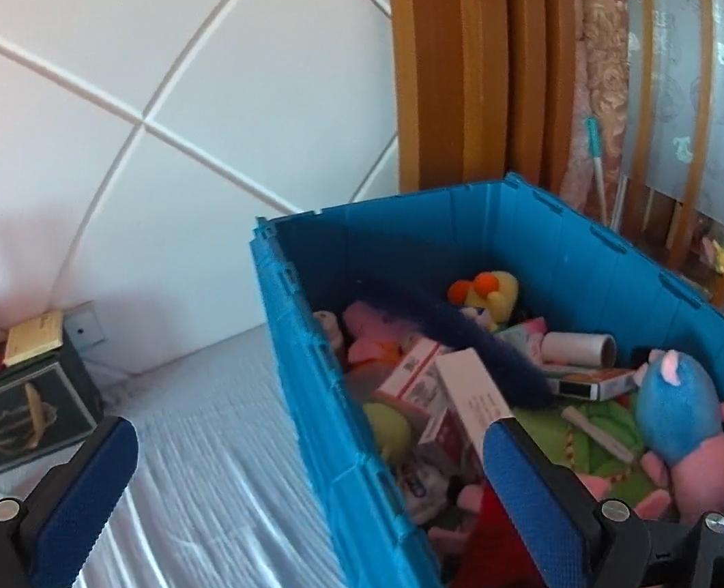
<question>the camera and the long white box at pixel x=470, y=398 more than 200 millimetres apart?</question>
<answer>yes</answer>
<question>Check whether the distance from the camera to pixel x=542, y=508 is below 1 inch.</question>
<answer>no</answer>
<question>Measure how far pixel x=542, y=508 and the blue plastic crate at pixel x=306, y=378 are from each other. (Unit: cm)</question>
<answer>Roughly 25.8 centimetres.</answer>
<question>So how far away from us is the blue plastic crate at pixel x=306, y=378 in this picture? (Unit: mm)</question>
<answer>That's 324 millimetres.</answer>
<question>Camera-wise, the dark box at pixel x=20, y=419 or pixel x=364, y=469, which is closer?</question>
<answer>Pixel x=364, y=469 is closer.</answer>
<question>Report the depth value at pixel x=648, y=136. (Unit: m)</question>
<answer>That's 1.087 metres.</answer>
